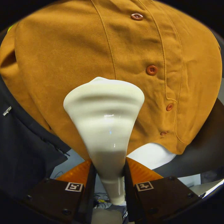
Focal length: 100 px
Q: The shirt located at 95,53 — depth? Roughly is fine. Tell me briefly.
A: The depth is 10 cm.
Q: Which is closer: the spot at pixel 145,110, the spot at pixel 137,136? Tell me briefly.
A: The spot at pixel 145,110 sits closer.
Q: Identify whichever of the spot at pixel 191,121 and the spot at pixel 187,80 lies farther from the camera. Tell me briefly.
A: That would be the spot at pixel 191,121.
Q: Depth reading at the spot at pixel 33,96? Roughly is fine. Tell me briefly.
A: It's roughly 11 cm from the lens.
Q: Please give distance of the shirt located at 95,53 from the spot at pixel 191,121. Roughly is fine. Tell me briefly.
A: Roughly 23 cm.
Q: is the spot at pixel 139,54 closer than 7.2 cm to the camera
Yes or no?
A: No.
